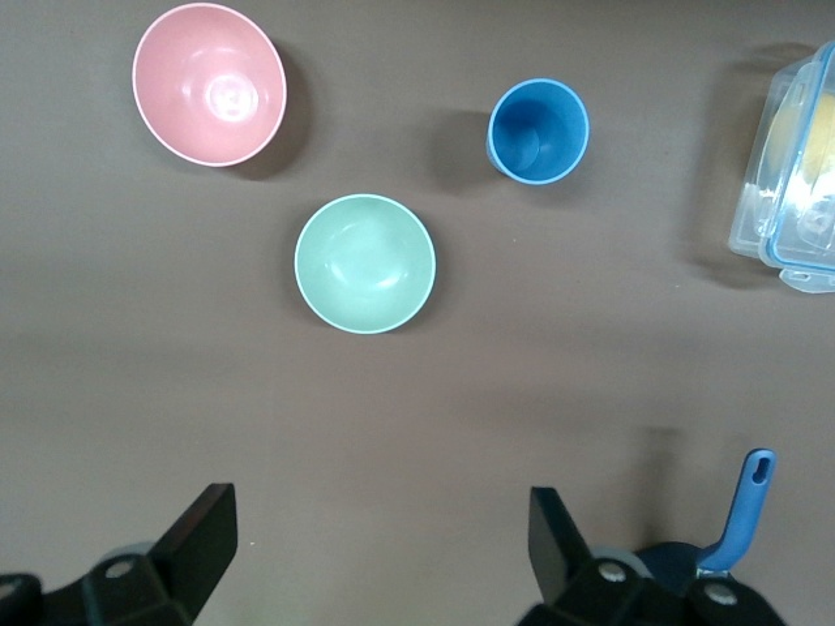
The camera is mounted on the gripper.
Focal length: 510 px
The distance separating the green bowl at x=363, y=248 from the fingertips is 39.3 cm.
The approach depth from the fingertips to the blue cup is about 36.8 cm.
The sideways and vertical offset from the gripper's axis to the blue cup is 13.3 cm right and 20.4 cm up.
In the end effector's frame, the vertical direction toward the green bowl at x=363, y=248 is up.
